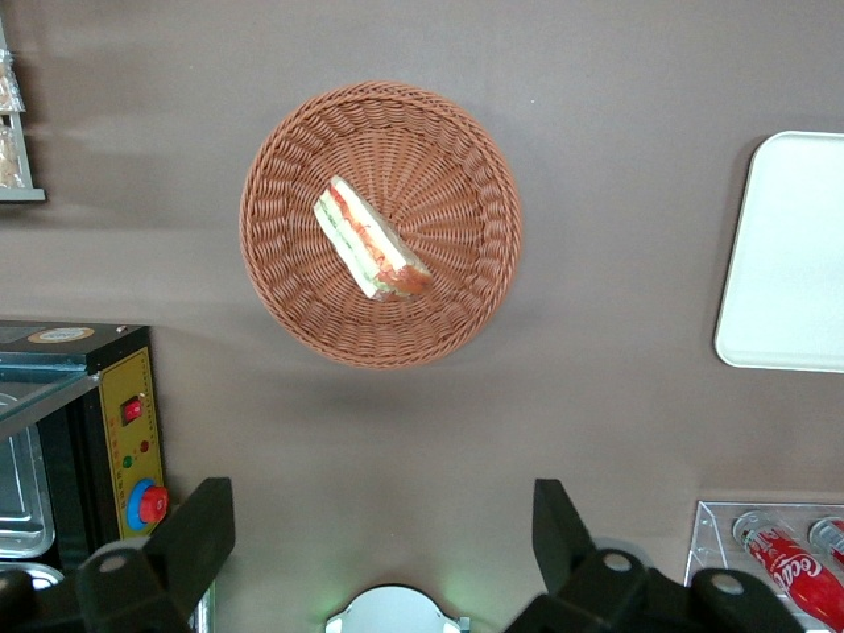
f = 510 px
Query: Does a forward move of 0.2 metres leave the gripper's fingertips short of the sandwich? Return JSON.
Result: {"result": true}
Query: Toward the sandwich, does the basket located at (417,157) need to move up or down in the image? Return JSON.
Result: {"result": "down"}
